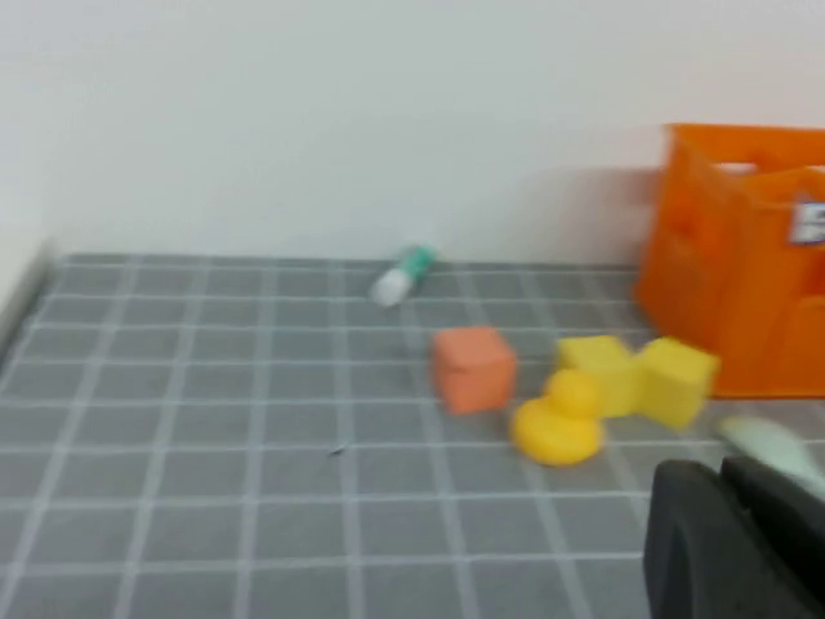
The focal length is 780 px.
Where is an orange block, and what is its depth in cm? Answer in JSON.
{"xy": [473, 361], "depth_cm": 44.0}
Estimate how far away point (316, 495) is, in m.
0.40
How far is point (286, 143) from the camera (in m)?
0.56
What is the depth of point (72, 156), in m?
0.56
